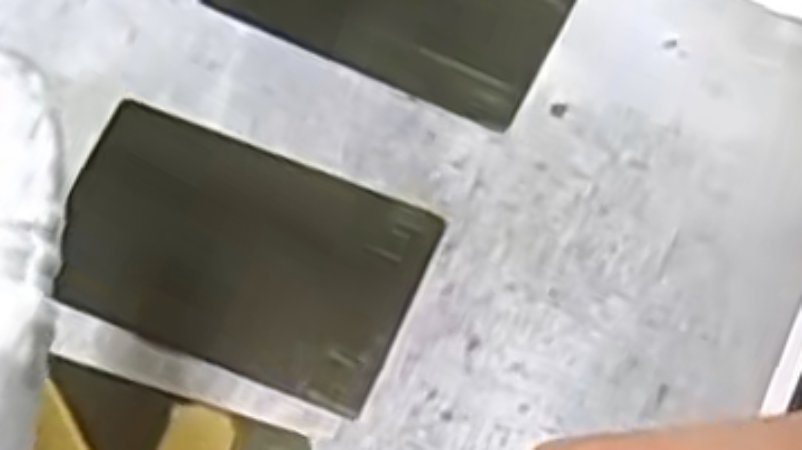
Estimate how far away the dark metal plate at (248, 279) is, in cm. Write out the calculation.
Edges: (68, 195), (403, 321)
Physical size ≈ 8.2 cm
Size in the image = sqrt((403 - 68)^2 + (321 - 195)^2) = 358 px
Focal length ≈ 1410 px
Distance from the camera = focal length * physical size / size in the image = 1410 * 8.2 / 358 = 32.3 cm
